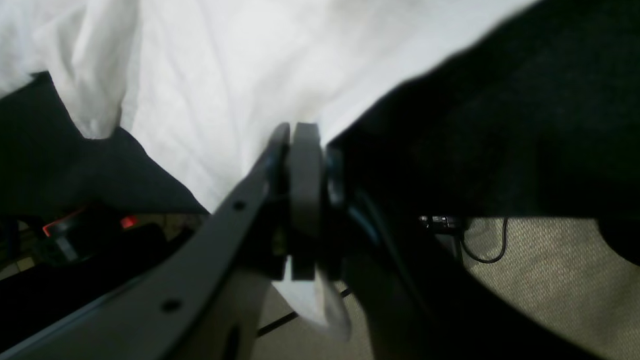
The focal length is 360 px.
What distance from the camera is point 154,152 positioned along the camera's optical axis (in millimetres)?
175

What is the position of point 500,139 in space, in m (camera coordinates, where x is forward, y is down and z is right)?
(0.099, -0.011, 0.049)

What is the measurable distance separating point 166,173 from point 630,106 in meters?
0.18

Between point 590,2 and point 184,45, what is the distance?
0.444 ft

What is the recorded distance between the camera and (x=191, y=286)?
0.200 ft

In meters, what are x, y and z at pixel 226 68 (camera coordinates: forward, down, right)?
(0.136, -0.042, -0.036)

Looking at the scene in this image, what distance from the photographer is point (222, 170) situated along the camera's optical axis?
14.5 cm

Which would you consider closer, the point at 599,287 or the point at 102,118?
the point at 102,118

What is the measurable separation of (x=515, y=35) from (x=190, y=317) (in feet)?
0.31

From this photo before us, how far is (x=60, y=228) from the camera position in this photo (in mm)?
203

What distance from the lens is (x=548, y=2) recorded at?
0.08 m

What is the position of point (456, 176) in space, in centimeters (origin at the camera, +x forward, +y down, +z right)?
(10.9, -0.1, 4.1)

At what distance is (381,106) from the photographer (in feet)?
0.35

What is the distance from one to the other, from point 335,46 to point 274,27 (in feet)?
0.08

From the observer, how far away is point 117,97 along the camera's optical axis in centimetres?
17.4

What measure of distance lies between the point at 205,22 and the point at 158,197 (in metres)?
0.10

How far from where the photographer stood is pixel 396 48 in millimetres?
100

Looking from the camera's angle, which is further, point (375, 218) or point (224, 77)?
point (224, 77)

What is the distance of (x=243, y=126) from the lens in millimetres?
132

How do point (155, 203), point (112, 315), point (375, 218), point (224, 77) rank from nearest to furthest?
1. point (112, 315)
2. point (375, 218)
3. point (224, 77)
4. point (155, 203)

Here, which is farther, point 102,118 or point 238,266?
point 102,118

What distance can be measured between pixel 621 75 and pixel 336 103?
0.07 meters

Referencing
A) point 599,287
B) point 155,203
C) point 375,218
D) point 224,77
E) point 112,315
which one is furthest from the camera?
point 599,287
